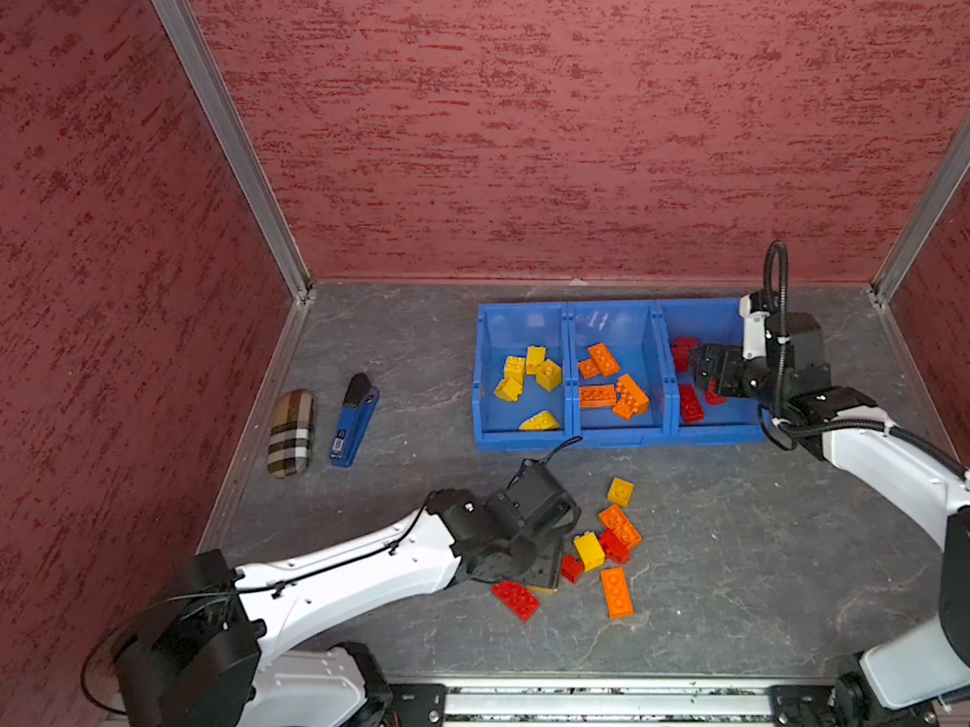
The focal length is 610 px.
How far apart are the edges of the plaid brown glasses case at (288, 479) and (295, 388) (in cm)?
16.2
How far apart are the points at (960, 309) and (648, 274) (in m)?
0.554
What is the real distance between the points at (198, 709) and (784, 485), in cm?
80.9
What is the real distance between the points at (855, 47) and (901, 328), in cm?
58.2
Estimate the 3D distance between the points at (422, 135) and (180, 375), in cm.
52.4
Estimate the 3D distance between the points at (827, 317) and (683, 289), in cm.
28.2
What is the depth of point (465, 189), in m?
1.095
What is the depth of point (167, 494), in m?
0.873
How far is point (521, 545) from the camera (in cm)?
69.0
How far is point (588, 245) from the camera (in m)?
1.190
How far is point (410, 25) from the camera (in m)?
0.873
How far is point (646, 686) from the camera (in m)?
0.796
